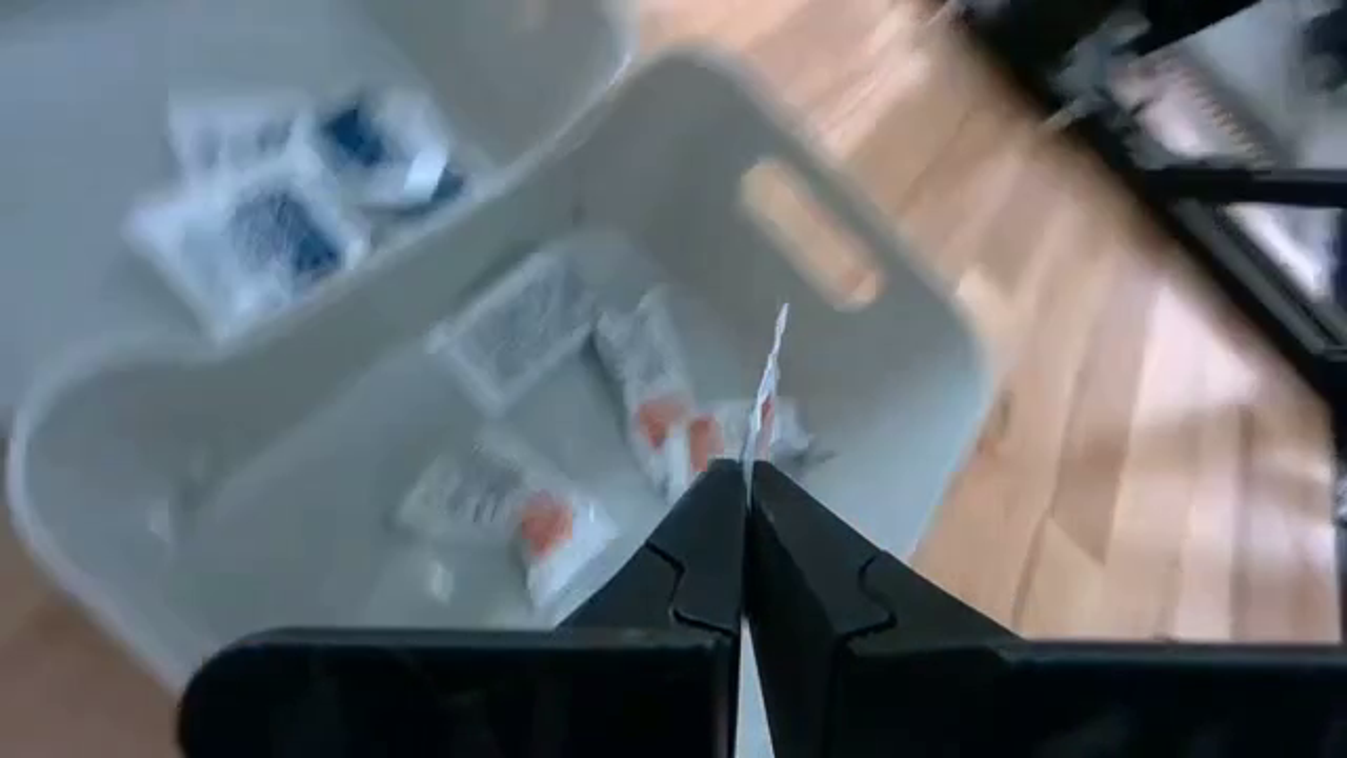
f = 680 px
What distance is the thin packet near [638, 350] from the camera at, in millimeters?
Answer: 233
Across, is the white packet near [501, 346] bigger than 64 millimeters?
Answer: no
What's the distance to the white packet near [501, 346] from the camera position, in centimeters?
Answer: 21.3
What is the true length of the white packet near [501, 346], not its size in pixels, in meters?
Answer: 0.053
